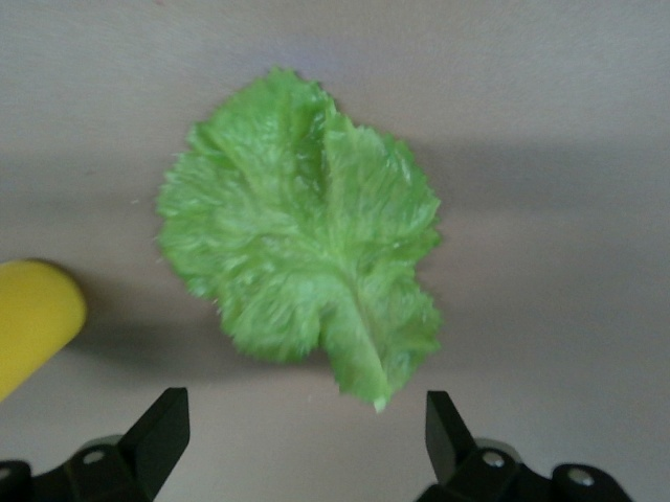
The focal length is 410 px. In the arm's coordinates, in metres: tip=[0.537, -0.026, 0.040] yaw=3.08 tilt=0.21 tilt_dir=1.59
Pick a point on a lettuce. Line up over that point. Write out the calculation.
Lettuce: at (296, 211)
Spot straight below the gripper: (314, 336)
Gap right in the image ≈ -0.005 m
Gap up in the image ≈ 0.071 m
Image right, in the arm's axes = (cos(yaw), sin(yaw)) = (cos(3.08), sin(3.08)) = (-0.998, 0.062)
Image up, in the arm's axes = (-sin(yaw), cos(yaw)) = (-0.062, -0.998)
Move = gap right * image right + gap up * image up = -0.005 * (-0.998, 0.062) + 0.071 * (-0.062, -0.998) = (0.001, -0.071) m
Goal = tip + move = (0.537, -0.026) + (0.001, -0.071) = (0.538, -0.097) m
Length of the move = sqrt(0.001^2 + (-0.071)^2) = 0.071 m
Lined up before the move (within 0.02 m)? 0.071 >= 0.02, so no
